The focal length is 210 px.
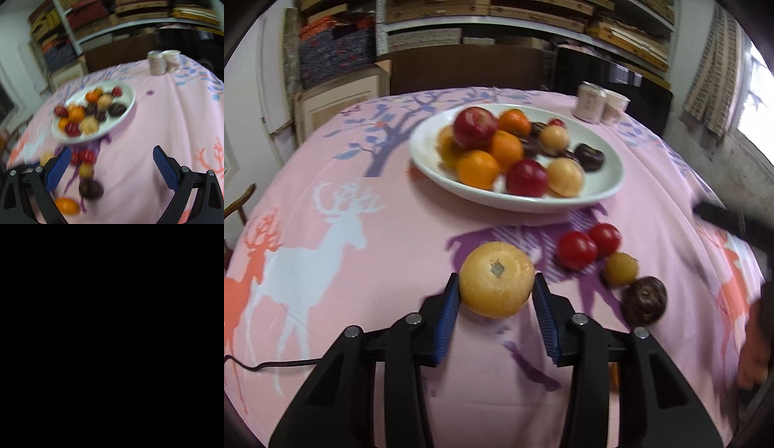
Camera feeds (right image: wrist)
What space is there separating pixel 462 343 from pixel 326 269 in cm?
12.5

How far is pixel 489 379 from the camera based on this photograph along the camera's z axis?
0.102m

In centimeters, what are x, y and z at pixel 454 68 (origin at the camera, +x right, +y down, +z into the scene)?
(-20.9, -80.5, 83.9)

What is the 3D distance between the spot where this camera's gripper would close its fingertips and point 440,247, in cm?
5.6

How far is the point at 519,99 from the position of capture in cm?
44.1

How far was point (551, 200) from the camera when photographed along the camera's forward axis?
0.479 feet

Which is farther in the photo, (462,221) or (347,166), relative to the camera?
(347,166)

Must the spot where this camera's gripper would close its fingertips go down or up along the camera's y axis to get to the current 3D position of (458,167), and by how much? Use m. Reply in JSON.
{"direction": "up", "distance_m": 0.086}

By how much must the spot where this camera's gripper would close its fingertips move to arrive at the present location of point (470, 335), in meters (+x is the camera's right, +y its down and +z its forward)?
(-0.016, 0.033, -0.011)

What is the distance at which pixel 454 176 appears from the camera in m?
0.206

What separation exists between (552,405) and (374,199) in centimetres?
23.1

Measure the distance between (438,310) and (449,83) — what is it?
1134 mm

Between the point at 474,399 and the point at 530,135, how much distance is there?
0.290m

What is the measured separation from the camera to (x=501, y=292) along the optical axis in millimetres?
101

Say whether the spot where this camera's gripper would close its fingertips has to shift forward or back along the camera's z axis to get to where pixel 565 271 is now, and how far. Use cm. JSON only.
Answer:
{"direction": "forward", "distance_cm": 2.5}

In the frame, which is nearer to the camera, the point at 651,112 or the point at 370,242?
the point at 370,242

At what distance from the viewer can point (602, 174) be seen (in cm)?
22.6

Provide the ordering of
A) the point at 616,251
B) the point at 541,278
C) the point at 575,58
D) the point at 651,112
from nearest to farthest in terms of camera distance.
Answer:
the point at 541,278 < the point at 616,251 < the point at 575,58 < the point at 651,112

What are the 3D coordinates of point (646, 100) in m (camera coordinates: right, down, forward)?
(1.022, -0.854, 0.968)

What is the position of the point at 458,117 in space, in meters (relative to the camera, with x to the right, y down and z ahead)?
(-0.032, -0.091, 0.158)

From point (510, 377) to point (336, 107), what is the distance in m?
1.322

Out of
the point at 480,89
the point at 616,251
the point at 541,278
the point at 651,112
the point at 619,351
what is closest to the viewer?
the point at 619,351

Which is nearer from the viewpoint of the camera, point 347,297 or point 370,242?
point 347,297

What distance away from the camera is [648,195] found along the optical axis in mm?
237

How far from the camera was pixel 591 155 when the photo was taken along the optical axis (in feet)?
0.734

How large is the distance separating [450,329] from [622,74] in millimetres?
1412

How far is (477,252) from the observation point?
0.375ft
